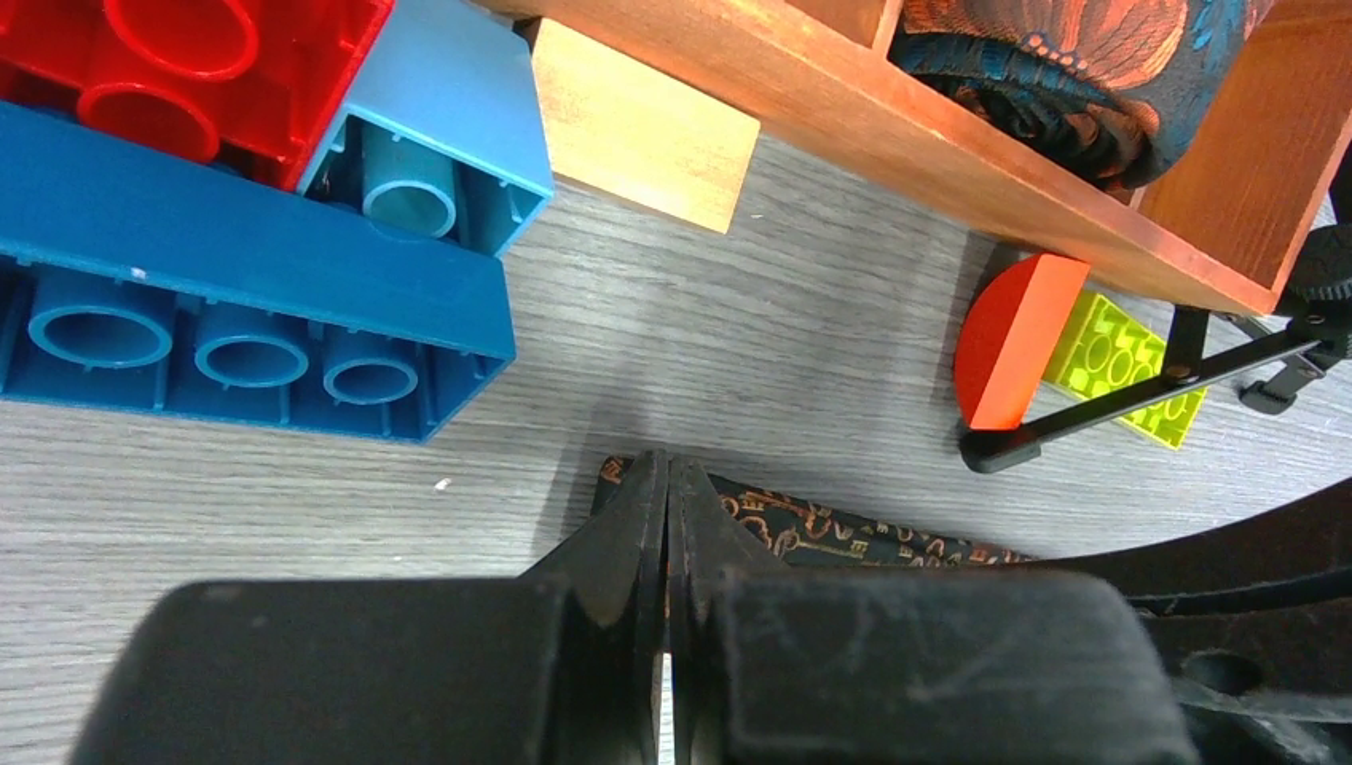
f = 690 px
(1) The orange block at (1021, 309) width, in millimetres?
Solution: 27 millimetres
(2) Sanity check: how long is the orange block at (1021, 309) really, in millimetres?
Solution: 53 millimetres
(3) As seen in the photo, which lies farther from the camera: the orange block at (1021, 309) or the red block at (209, 78)?
Solution: the orange block
